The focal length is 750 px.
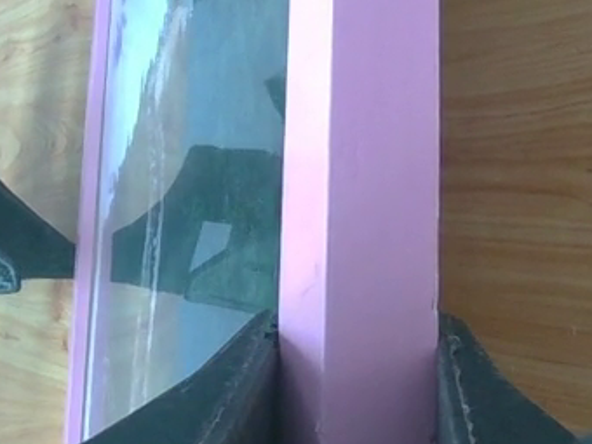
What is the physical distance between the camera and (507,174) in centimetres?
25.6

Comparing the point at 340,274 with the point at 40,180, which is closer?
the point at 340,274

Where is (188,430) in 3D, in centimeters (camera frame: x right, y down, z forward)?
(-1.2, 2.5, 8.9)

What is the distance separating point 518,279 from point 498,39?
0.088 m

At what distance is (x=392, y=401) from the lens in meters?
0.112

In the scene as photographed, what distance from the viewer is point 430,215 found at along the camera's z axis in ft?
0.390

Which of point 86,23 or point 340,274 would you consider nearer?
point 340,274

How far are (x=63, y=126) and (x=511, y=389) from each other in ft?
1.448

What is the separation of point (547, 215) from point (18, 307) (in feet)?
1.234

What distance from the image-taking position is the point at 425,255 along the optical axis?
0.384 ft

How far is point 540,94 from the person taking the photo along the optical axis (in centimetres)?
25.2

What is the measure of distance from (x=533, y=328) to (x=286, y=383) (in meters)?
0.144

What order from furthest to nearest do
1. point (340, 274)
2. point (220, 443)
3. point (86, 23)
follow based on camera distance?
point (86, 23) → point (340, 274) → point (220, 443)

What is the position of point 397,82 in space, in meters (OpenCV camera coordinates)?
(0.017, -0.023, 0.122)

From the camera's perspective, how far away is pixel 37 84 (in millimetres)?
530

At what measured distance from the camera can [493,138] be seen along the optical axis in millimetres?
263

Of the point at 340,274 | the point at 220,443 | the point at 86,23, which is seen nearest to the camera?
the point at 220,443

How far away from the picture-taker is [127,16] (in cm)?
40.8

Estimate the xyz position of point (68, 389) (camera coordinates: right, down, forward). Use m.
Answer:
(-0.118, 0.088, 0.407)

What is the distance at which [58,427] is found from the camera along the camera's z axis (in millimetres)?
451

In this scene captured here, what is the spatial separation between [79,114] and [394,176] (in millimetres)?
397

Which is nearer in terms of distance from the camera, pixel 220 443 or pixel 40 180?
pixel 220 443
